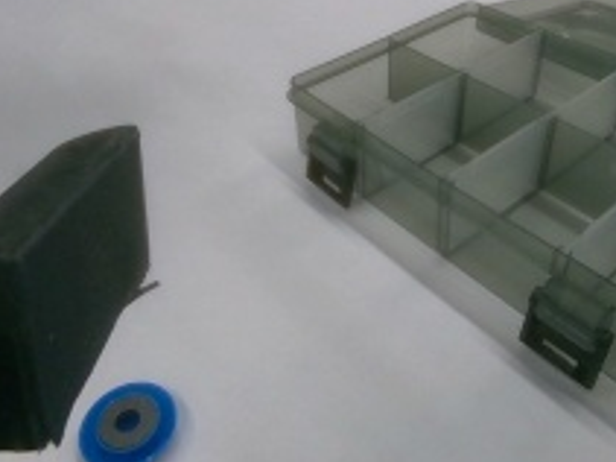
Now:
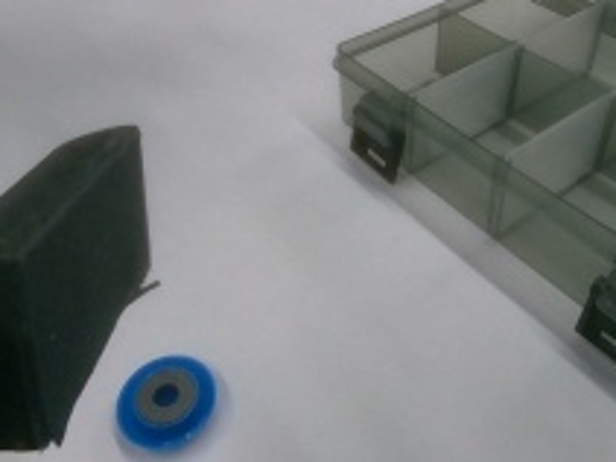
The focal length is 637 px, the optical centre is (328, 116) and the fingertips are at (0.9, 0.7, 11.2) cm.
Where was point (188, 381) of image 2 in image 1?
[149, 406]
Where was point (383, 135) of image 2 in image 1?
[336, 163]
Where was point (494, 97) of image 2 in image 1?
[443, 123]
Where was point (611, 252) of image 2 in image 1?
[549, 265]
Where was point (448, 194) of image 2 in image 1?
[400, 217]
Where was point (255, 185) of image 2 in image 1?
[215, 215]
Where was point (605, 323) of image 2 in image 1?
[546, 331]
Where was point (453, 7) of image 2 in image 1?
[401, 39]
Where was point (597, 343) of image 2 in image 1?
[539, 351]
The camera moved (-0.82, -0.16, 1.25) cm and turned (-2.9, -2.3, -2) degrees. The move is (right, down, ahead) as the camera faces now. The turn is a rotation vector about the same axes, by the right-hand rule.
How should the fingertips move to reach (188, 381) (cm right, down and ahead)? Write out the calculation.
Match in image 1: (149, 406)
Lens distortion: small
With the camera's turn undone = (149, 406) rotated by (2.9, 2.3, 2) degrees = (171, 359)
Parallax in y = 359 − 381 = -22 px
Pixels from centre = 359 − 116 = 243 px
Depth = (focal length × move down − pixels from centre × move ahead) / parallax = (637 × (-0.16) − 243 × 1.25) / (-22) = (-101.92 − 303.75) / (-22) = -405.67 / (-22) = 18.4 cm
Right of the camera = (x − centre x) × depth / focal length = (188 − 328) × 18.4 / 637 = -4.0 cm
Down from the camera = (y − centre y) × depth / focal length = (381 − 116) × 18.4 / 637 = 7.7 cm
From the fingertips = (right, down, depth) − fingertips = (-4.0, 7.7, 18.4) − (0.9, 0.7, 11.2) = (-4.9, 7.0, 7.2) cm
Would closing now pinch that exact spot? no
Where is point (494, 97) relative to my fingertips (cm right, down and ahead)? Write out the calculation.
Match in image 1: (443, 123)
Lens distortion: small
With the camera's turn undone = (443, 123) rotated by (2.9, 2.3, 2) degrees = (470, 95)
Parallax in x = 470 − 494 = -24 px
Pixels from centre = 470 − 328 = 142 px
Depth = (focal length × move right − pixels from centre × move ahead) / parallax = (637 × (-0.82) − 142 × 1.25) / (-24) = (-522.34 − 177.5) / (-24) = -699.84 / (-24) = 29.2 cm
Right of the camera = (x − centre x) × depth / focal length = (494 − 328) × 29.2 / 637 = 7.6 cm
Down from the camera = (y − centre y) × depth / focal length = (97 − 116) × 29.2 / 637 = -0.9 cm
From the fingertips = (right, down, depth) − fingertips = (7.6, -0.9, 29.2) − (0.9, 0.7, 11.2) = (6.7, -1.6, 18.0) cm
Would closing now pinch that exact spot? no
